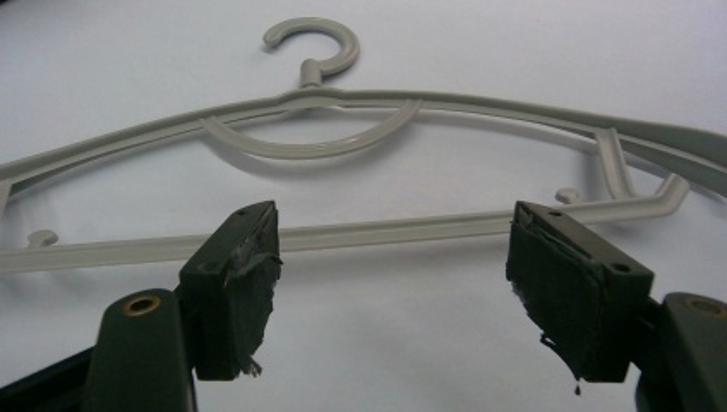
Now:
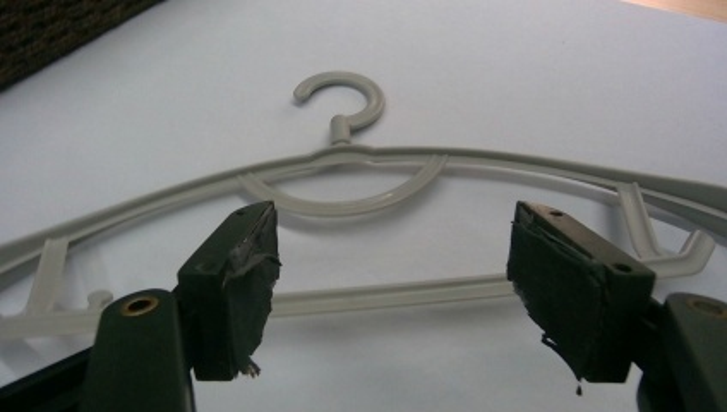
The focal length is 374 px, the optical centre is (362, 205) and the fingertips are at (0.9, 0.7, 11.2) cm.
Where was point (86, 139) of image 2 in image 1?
[36, 81]
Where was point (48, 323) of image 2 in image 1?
out of view
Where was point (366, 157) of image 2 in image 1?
[336, 101]
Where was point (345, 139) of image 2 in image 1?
[315, 83]
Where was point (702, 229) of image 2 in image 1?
[677, 175]
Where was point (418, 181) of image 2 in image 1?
[388, 125]
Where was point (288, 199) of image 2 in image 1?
[255, 143]
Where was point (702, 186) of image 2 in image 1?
[684, 131]
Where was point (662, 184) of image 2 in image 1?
[642, 130]
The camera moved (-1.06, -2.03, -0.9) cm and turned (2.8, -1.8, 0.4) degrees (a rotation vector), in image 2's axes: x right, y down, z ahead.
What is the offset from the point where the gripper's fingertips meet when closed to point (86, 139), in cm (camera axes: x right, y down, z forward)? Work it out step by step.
In image 1: (36, 81)
Lens distortion: small
With the camera's turn undone = (36, 81) rotated by (-2.8, 1.8, -0.4) degrees = (60, 106)
Shift in y = 106 - 139 = -33 px
Pixels from centre = 106 - 205 = -99 px
Depth = (focal length * move down - pixels from centre * move ahead) / shift = (374 * (-2.03) - (-99) * (-0.9)) / (-33) = (-759.22 - 89.1) / (-33) = -848.32 / (-33) = 25.7 cm
Right of the camera ≈ -19.2 cm
Down from the camera ≈ -4.6 cm
From the fingertips = (right, down, depth) - fingertips = (-19.2, -4.6, 25.7) - (0.9, 0.7, 11.2) = (-20.1, -5.3, 14.5) cm
Is that point where the fingertips would close? no
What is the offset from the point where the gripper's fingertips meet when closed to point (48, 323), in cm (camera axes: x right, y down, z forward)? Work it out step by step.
In image 1: out of view, so can't triangulate
Depth by eye ≈ 17.3 cm
Right of the camera ≈ -14.7 cm
Down from the camera ≈ 5.5 cm
From the fingertips = (right, down, depth) - fingertips = (-14.7, 5.5, 17.3) - (0.9, 0.7, 11.2) = (-15.6, 4.8, 6.1) cm
Is that point where the fingertips would close? no
